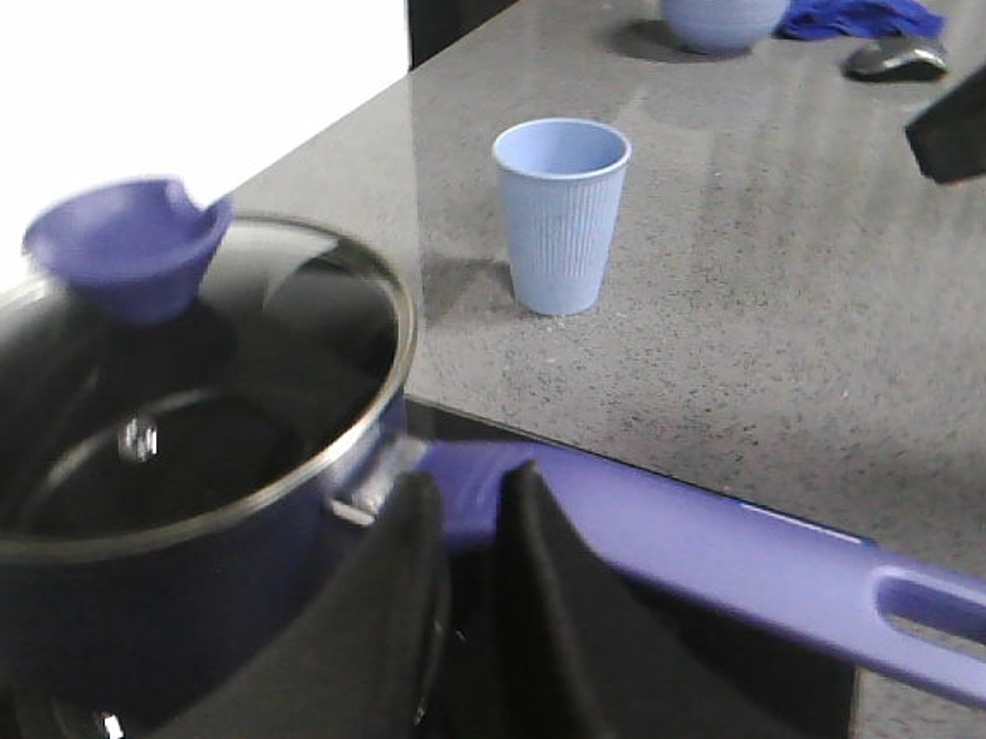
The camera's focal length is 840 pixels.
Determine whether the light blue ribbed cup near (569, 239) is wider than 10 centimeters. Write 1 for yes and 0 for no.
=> 0
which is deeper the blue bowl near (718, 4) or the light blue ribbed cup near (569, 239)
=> the blue bowl
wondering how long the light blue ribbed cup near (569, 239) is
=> 12.5 centimeters
